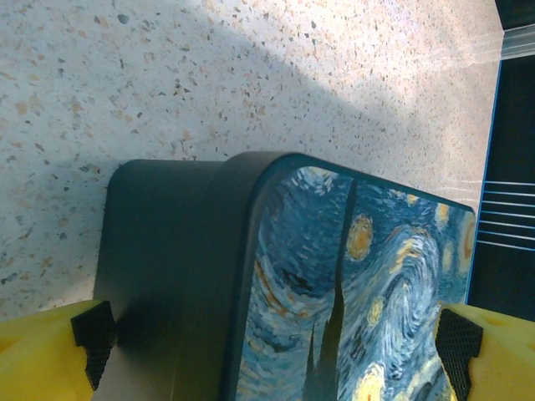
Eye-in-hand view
relative position of the box at x=351, y=276 wrt fingertips in gripper coords
Use inches. Format: JSON Use signs: + is right and down and forward. -> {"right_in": 0.8, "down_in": -0.6, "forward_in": 0.0}
